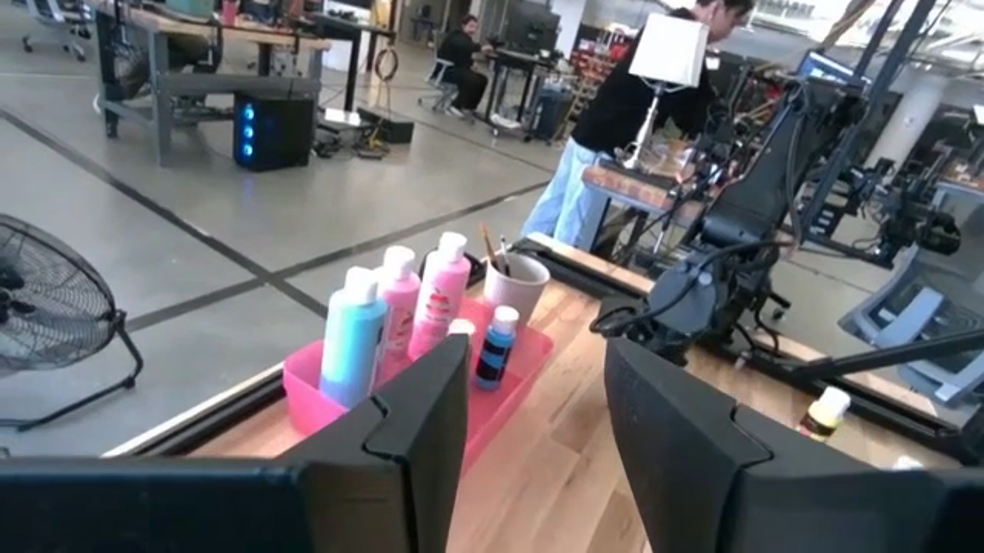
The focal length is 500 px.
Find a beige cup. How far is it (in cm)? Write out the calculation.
Position in the image: (514, 291)
Edge pixels: (487, 272), (538, 298)
Span in the image = √((538 - 487)² + (298 - 272)²) = 57 px
True span ≈ 7.2 cm
Distance from the camera = focal length × true span / span in the image = 500 × 7.2 / 57 = 63.2 cm
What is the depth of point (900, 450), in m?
0.684
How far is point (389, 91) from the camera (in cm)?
536.4
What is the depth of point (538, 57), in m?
5.210
